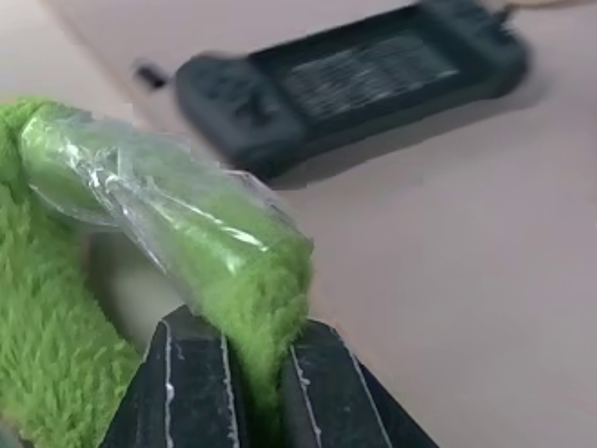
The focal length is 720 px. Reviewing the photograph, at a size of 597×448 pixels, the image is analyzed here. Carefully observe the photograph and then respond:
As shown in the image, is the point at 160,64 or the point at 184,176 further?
the point at 160,64

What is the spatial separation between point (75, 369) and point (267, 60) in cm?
36.2

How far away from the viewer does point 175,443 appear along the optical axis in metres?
0.063

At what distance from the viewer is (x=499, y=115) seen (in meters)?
0.455

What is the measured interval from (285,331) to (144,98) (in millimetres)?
400

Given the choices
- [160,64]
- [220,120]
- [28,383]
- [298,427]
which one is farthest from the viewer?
[160,64]

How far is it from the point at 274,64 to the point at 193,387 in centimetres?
37.7

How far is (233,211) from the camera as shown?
96mm

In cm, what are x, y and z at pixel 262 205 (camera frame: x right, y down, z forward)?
(-0.5, -0.2, 9.8)

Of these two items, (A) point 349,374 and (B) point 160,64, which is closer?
(A) point 349,374

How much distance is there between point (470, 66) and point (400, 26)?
0.184ft

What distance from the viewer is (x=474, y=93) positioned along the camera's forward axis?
43.9cm

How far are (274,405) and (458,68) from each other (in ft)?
1.286

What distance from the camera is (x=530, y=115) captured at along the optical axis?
0.456 meters

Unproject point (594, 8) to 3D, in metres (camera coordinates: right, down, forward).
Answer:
(0.205, -0.151, 0.548)

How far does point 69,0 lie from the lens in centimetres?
56.2

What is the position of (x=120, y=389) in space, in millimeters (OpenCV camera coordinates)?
(-22, 21, 88)

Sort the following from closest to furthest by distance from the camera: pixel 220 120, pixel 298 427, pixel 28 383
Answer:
pixel 298 427 < pixel 28 383 < pixel 220 120

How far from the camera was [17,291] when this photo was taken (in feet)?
0.311

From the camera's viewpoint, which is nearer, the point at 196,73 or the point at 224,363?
the point at 224,363

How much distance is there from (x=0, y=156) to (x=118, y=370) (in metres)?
0.038

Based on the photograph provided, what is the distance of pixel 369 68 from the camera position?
1.437ft

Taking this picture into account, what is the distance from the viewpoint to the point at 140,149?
10.4 cm
